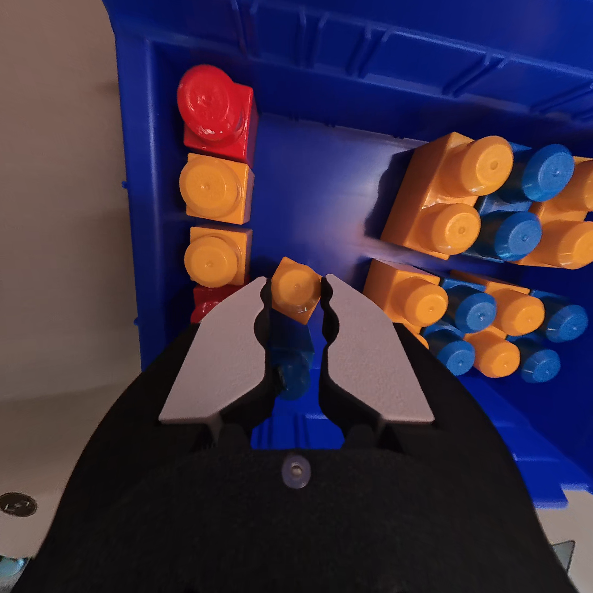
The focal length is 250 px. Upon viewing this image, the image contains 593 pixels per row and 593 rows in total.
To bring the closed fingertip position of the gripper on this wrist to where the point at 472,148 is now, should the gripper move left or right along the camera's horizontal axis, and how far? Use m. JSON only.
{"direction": "right", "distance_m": 0.085}

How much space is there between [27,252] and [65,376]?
10.3cm

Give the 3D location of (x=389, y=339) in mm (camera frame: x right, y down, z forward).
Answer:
(33, 15, 87)

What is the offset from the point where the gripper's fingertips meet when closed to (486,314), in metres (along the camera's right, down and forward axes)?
(0.112, 0.019, 0.003)

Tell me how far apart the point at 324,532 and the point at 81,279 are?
0.222 m

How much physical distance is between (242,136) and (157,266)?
0.265ft

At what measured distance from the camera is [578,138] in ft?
0.455

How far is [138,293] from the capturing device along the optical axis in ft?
0.453

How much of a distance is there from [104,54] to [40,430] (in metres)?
0.295

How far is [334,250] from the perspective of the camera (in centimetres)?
18.6

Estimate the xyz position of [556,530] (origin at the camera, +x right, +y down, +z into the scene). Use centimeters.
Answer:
(37.4, 33.7, 35.8)

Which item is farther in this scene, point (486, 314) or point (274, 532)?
point (486, 314)

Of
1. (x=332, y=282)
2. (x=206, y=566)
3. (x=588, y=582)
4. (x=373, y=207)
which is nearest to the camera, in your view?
(x=206, y=566)

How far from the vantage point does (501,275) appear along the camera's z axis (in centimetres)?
20.3

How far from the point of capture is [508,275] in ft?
0.668

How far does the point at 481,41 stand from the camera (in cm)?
8.8

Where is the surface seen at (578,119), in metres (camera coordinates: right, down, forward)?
(0.139, -0.087, 0.123)

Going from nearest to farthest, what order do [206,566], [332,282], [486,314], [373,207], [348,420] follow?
[206,566] → [348,420] → [332,282] → [486,314] → [373,207]

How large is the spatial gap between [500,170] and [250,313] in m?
0.137

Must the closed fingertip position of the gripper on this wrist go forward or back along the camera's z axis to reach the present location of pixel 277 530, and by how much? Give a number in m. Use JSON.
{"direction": "back", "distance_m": 0.102}

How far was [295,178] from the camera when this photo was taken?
169 mm

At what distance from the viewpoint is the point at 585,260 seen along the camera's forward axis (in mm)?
140

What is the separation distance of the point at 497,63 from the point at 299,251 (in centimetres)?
12.9

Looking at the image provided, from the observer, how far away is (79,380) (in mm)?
210

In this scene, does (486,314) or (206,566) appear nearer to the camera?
(206,566)

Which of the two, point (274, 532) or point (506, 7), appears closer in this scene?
point (274, 532)

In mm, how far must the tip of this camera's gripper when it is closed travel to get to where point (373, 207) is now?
85
